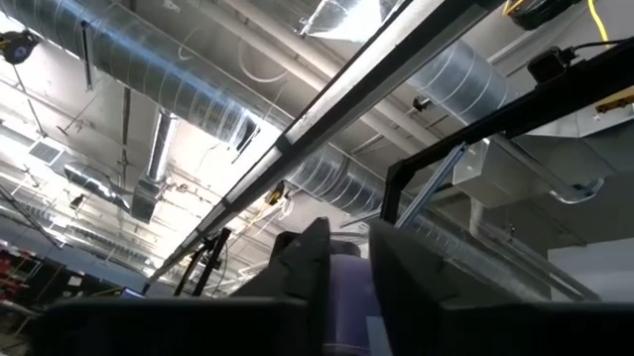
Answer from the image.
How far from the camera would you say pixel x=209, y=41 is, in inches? About 104.7 inches.
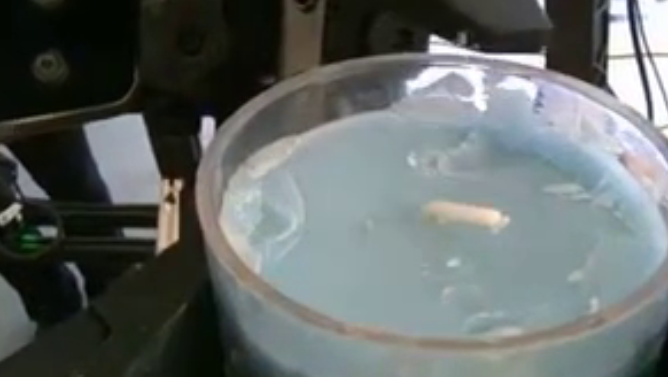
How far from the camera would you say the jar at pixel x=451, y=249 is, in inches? About 3.1 inches.
